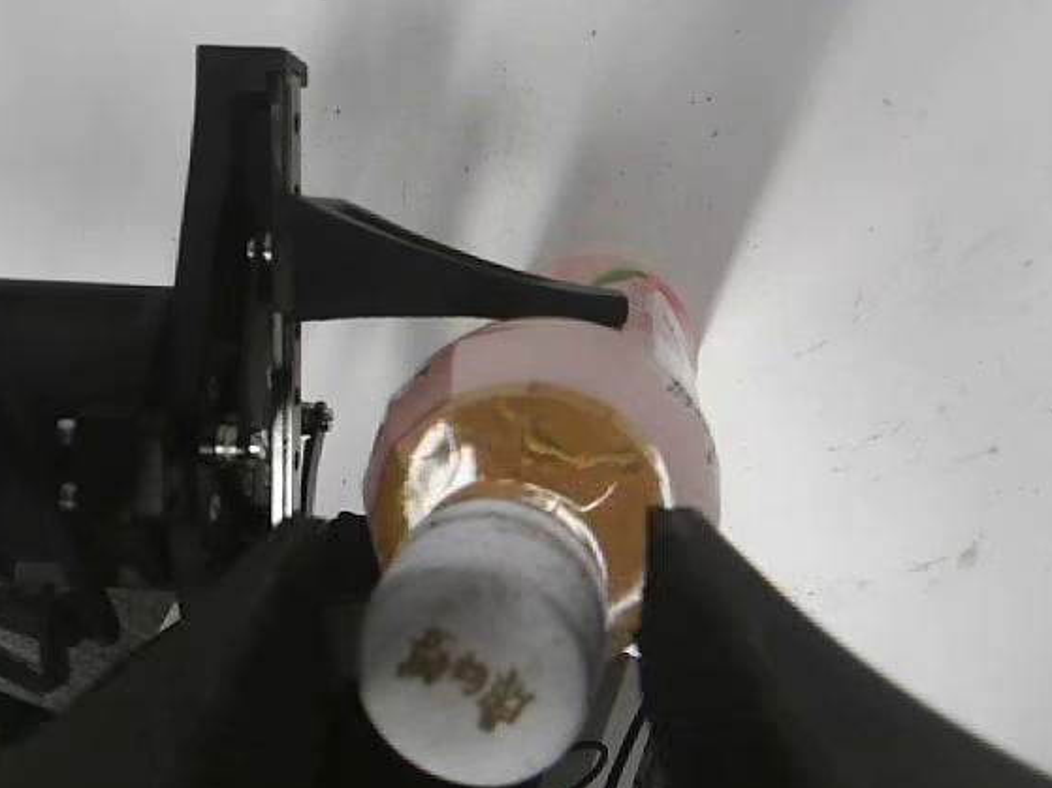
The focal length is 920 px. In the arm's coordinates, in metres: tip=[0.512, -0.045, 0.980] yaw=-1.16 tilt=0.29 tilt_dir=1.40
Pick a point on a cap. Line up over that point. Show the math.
Cap: at (488, 649)
Going straight down, the gripper lands at: (486, 580)
Offset right in the picture ~ 0.005 m
Offset up in the picture ~ 0.001 m
Picture right, in the arm's axes = (cos(yaw), sin(yaw)) = (cos(-1.16), sin(-1.16)) = (0.399, -0.917)
Picture up, in the arm's axes = (-sin(yaw), cos(yaw)) = (0.917, 0.399)
Move = offset right * picture right + offset up * picture up = 0.005 * (0.399, -0.917) + 0.001 * (0.917, 0.399) = (0.003, -0.004) m
New position = tip + move = (0.512, -0.045) + (0.003, -0.004) = (0.515, -0.049) m
Length of the move = sqrt(0.003**2 + (-0.004)**2) = 0.005 m
Lined up already (within 0.02 m)? 0.005 < 0.02, so yes
